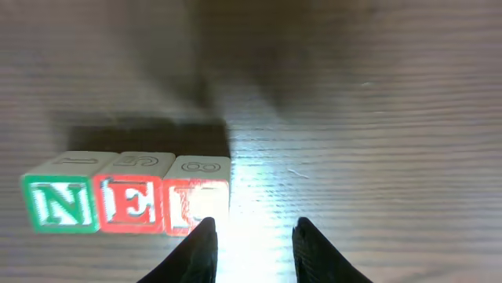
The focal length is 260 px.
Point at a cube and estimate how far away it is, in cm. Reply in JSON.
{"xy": [56, 183], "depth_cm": 10.8}
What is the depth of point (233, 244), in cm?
15.8
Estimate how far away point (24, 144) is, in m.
0.132
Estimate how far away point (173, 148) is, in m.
0.137
